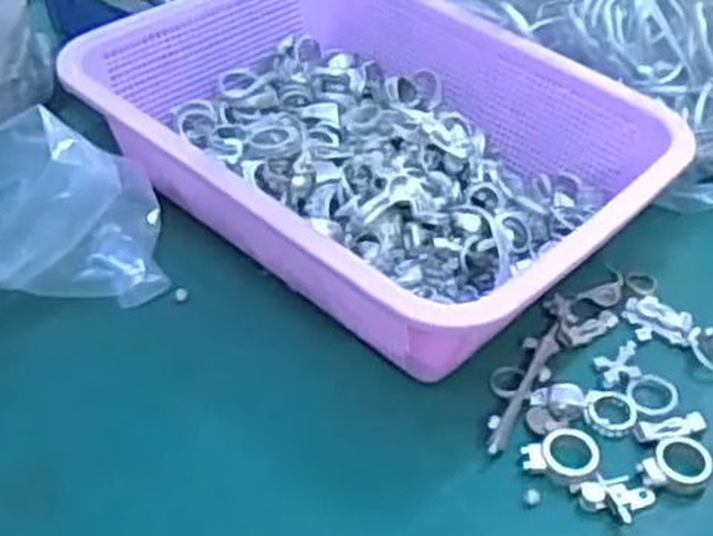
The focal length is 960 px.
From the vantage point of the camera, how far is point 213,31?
0.593 metres

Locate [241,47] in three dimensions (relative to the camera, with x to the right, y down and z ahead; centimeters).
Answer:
(-7.2, -13.9, 60.6)

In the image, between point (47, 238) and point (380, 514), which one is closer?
point (380, 514)

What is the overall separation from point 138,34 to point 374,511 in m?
0.313

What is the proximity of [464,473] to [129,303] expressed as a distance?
19.3 centimetres

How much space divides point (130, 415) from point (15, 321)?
0.284 ft

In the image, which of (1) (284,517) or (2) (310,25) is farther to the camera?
(2) (310,25)

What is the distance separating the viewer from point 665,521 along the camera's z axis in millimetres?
419

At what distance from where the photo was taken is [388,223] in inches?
20.18

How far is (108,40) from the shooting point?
55.1 centimetres

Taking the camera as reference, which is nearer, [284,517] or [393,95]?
[284,517]

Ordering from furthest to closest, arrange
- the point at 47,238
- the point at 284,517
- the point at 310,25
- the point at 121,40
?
the point at 310,25, the point at 121,40, the point at 47,238, the point at 284,517

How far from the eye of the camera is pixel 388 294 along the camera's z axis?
415 mm

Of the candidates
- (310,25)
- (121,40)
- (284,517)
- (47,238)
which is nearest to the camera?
(284,517)

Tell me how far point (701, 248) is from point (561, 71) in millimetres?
132

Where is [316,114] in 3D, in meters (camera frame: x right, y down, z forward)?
(-0.024, -0.093, 0.581)

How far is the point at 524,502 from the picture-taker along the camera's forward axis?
0.425 metres

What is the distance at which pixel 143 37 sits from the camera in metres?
0.566

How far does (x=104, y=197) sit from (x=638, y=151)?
0.289 m

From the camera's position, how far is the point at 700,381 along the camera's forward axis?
18.80 inches

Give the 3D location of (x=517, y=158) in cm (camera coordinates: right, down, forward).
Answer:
(9.8, -6.6, 57.8)

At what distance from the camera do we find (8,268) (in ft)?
1.532

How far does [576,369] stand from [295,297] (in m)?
0.149
